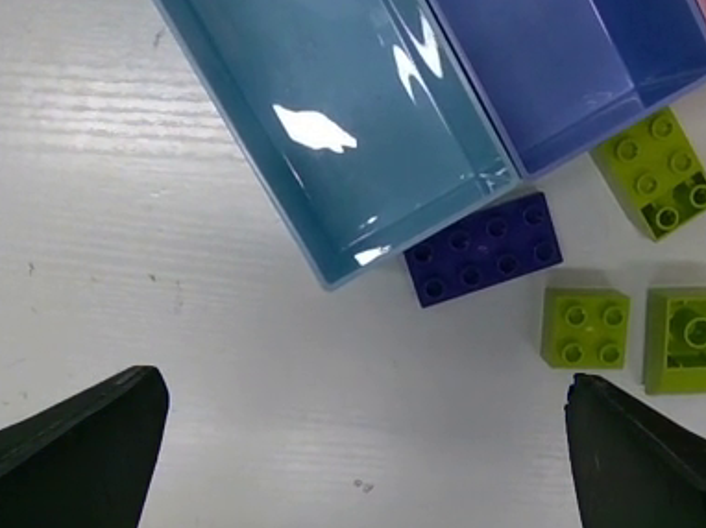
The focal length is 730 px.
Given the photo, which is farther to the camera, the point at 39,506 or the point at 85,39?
the point at 85,39

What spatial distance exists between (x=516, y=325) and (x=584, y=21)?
129 millimetres

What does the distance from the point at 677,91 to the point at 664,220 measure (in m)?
0.076

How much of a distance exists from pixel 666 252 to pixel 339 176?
0.475ft

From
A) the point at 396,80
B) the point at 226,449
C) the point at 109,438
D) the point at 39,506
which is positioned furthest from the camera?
the point at 226,449

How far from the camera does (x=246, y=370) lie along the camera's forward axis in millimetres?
319

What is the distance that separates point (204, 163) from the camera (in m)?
0.306

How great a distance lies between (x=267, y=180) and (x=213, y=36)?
0.087 m

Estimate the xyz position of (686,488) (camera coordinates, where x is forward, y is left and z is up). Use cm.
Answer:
(8.3, -4.0, -2.7)

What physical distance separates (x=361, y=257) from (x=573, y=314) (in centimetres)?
10.1

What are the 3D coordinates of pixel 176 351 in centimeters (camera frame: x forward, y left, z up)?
(31.8, 7.6, -3.8)

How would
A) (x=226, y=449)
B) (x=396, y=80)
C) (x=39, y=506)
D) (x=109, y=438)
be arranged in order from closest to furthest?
(x=39, y=506)
(x=109, y=438)
(x=396, y=80)
(x=226, y=449)

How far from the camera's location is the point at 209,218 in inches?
12.19

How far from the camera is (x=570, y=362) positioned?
296 mm

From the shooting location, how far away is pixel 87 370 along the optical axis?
32.0cm

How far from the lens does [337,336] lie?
31.6 cm

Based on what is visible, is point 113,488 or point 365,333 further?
point 365,333

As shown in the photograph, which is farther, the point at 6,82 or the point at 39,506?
the point at 6,82

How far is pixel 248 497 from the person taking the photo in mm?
327

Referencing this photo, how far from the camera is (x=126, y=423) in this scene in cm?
13.0

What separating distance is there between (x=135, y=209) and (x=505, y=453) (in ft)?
0.636

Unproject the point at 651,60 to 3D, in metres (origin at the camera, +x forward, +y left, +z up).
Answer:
(0.270, -0.112, 0.076)

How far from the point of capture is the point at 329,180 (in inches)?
11.98
